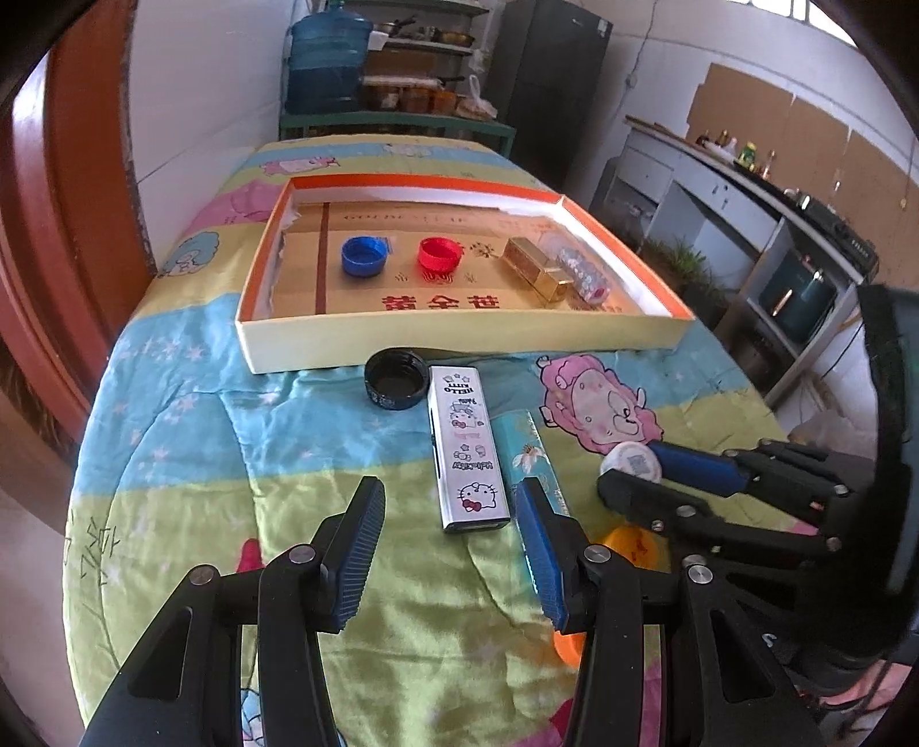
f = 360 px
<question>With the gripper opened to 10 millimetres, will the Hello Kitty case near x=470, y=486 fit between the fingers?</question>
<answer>No</answer>
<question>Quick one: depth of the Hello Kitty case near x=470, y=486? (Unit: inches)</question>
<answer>5.2 inches</answer>
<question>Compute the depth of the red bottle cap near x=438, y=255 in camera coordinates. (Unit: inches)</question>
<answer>9.5 inches</answer>
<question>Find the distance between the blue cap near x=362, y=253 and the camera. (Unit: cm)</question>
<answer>21.9 centimetres</answer>
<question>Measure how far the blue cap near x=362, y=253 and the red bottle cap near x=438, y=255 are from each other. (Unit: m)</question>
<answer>0.055 metres</answer>
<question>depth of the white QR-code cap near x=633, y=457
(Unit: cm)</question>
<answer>14.8 centimetres</answer>
